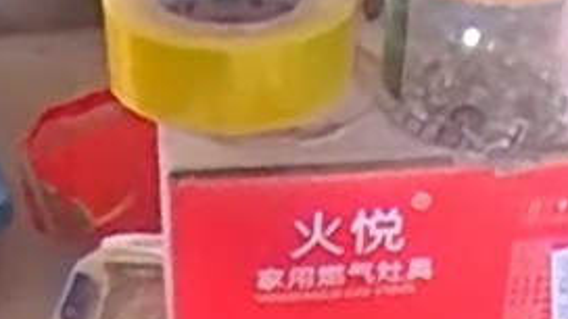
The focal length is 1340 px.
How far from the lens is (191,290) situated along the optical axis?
657 mm

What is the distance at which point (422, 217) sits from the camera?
2.121 feet

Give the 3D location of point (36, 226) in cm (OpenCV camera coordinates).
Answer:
(-42.8, 11.6, 233.9)

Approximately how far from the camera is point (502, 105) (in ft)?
2.120

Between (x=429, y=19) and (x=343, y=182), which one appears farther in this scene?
(x=429, y=19)

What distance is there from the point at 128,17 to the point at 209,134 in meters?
0.076

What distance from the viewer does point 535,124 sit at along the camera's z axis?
64.3 centimetres

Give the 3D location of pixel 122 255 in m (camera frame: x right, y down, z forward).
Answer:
(-0.146, 0.087, 1.217)

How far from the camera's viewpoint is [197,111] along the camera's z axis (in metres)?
0.636

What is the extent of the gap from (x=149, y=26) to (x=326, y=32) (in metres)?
0.088

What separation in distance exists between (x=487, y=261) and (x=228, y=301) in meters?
0.132

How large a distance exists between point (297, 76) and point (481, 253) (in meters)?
0.128

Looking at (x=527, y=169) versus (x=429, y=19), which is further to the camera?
(x=429, y=19)

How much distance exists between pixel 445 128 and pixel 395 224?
54 millimetres

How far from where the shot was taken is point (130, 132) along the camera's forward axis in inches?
87.24

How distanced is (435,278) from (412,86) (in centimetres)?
10.0

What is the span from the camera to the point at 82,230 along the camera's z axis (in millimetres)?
2321

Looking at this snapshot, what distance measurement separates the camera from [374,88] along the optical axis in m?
0.698

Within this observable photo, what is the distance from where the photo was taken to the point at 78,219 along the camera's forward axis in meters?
2.315

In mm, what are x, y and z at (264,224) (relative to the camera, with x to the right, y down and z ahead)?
(-9, 31, 637)
